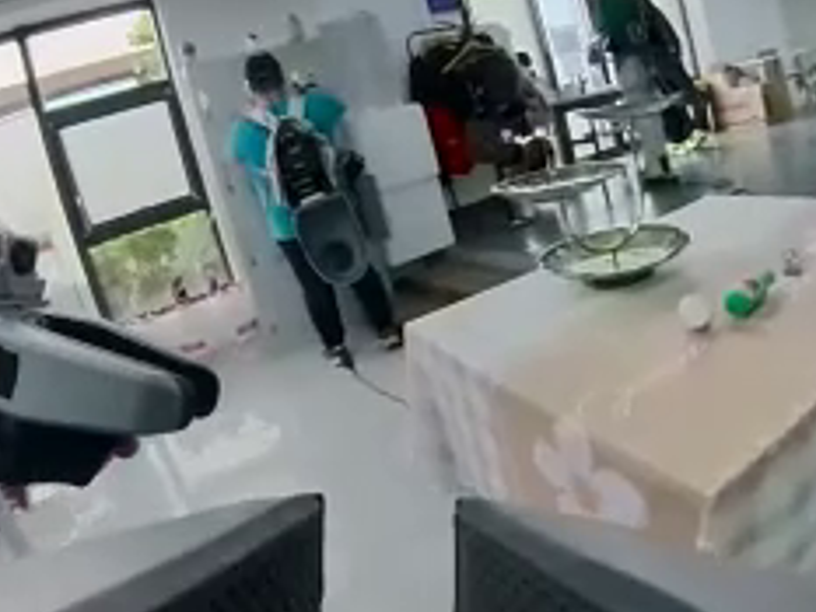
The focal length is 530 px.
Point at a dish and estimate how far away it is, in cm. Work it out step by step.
Pixel: (618, 257)
Edge pixels: (548, 268), (683, 246)
Apparent size = sqrt((683 - 548)^2 + (268 - 246)^2) = 137 px
Real size ≈ 22.0 cm
Depth = focal length * real size / apparent size = 530 * 22.0 / 137 = 85.1 cm
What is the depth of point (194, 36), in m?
3.269
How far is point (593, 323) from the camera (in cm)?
68.7
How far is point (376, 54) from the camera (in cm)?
355.1
